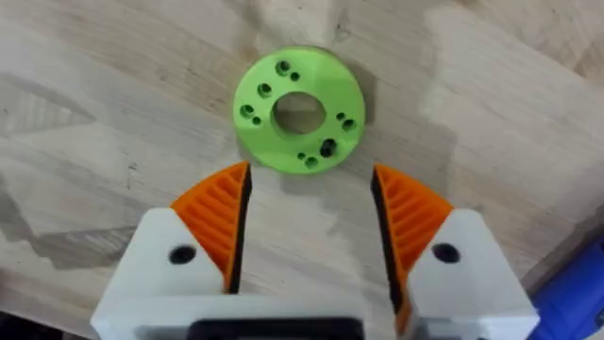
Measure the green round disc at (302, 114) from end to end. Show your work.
True size ≈ 8.6 cm
Edge pixels: (253, 65), (345, 157)
Size in the image = √((345 − 253)² + (157 − 65)²) = 130 px
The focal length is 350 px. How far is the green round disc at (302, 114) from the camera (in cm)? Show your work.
Distance from the camera = focal length × true size ÷ size in the image = 350 × 8.6 ÷ 130 = 23.2 cm
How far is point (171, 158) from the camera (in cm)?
26.9
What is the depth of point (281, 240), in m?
0.303
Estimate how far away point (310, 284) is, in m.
0.327
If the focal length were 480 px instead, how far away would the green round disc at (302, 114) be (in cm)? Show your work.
Distance from the camera = focal length × true size ÷ size in the image = 480 × 8.6 ÷ 130 = 31.8 cm
